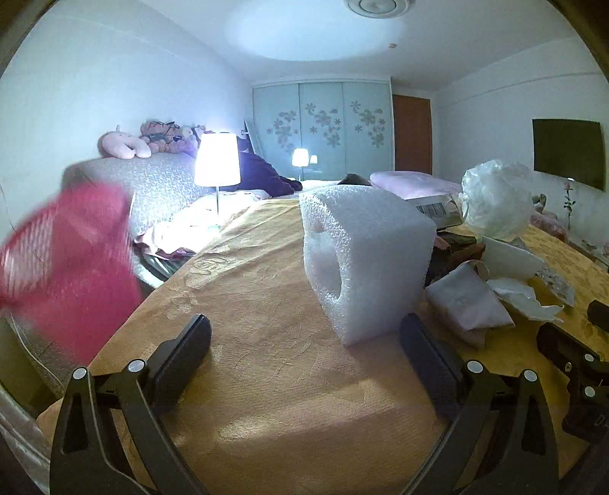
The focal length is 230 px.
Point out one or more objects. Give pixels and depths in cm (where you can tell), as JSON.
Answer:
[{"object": "pink mesh basket", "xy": [65, 266]}, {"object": "lit bedside lamp", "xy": [217, 167], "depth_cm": 70.7}, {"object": "white foam block", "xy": [362, 259], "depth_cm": 8.6}]

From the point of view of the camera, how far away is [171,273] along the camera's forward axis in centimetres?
69.9

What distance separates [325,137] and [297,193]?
2261mm

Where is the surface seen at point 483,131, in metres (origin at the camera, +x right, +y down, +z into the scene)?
(2.330, -1.576, 2.084)

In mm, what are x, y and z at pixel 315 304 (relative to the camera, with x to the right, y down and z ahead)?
(7, 31, 142)

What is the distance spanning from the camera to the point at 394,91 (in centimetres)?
317.4

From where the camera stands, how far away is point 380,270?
0.090 meters

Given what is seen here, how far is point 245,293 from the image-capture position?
15.3 centimetres

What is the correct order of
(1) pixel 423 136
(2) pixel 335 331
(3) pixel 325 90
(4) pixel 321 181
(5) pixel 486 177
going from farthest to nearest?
(1) pixel 423 136 → (3) pixel 325 90 → (4) pixel 321 181 → (5) pixel 486 177 → (2) pixel 335 331

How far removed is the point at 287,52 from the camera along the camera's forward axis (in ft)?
7.142

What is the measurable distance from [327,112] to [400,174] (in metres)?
2.240

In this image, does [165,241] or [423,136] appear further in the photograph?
[423,136]

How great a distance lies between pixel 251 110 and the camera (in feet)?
10.348

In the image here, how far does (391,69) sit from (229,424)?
3986 millimetres

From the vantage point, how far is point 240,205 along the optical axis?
1.106 meters

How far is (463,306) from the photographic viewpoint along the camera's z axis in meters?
0.095

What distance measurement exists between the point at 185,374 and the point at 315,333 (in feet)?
0.222
